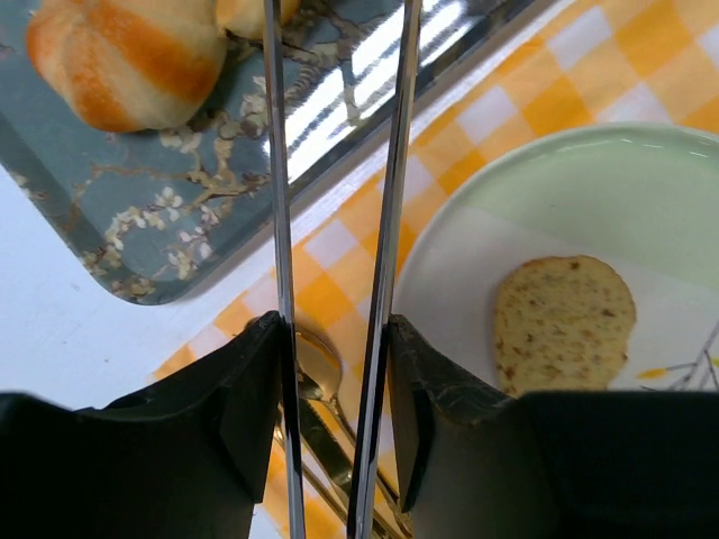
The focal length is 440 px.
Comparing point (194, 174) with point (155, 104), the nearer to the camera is point (155, 104).
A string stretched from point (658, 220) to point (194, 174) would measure 24.1 cm.
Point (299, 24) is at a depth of 22.5 cm.
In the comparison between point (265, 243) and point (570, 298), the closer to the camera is point (570, 298).
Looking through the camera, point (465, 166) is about 22.0 cm away.
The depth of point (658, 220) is 20.7 cm.
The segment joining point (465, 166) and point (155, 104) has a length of 15.4 cm.
